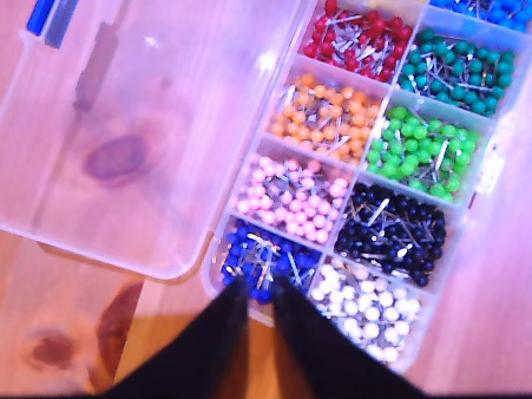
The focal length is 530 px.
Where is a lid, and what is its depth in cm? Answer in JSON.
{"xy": [130, 112], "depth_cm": 18.3}
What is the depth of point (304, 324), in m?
0.103
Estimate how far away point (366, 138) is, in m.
0.158
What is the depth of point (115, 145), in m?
0.183
